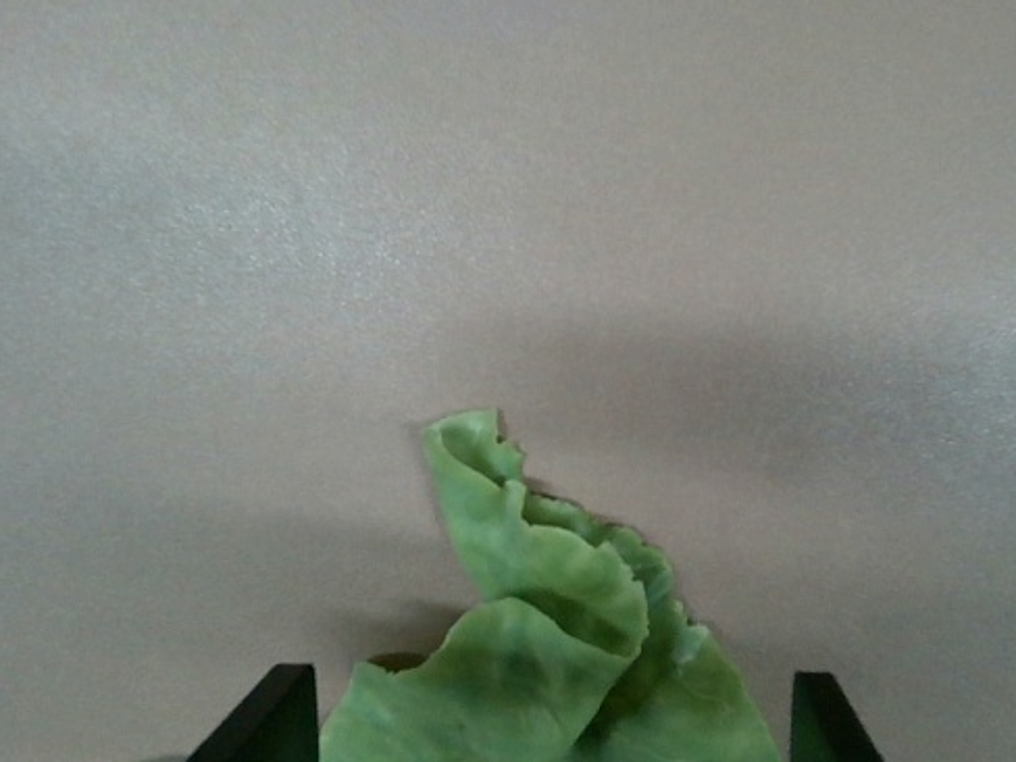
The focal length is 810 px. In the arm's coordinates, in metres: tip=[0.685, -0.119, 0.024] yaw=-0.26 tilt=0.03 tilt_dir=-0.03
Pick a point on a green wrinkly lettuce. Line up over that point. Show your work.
Green wrinkly lettuce: pixel (579, 748)
Spot straight below the gripper: (556, 691)
Error right in the picture ≈ 0.004 m
Error up in the picture ≈ -0.020 m
Picture right, in the arm's axes = (cos(yaw), sin(yaw)) = (cos(-0.26), sin(-0.26)) = (0.966, -0.257)
Picture up, in the arm's axes = (-sin(yaw), cos(yaw)) = (0.257, 0.966)
Move = error right × picture right + error up × picture up = 0.004 × (0.966, -0.257) + (-0.020) × (0.257, 0.966) = (-0.001, -0.020) m
Target = tip + move = (0.685, -0.119) + (-0.001, -0.020) = (0.684, -0.139) m
Length of the move = √((-0.001)² + (-0.020)²) = 0.02002 m
Lined up before moving (within 0.02 m)? 0.02002 ≥ 0.02, so no
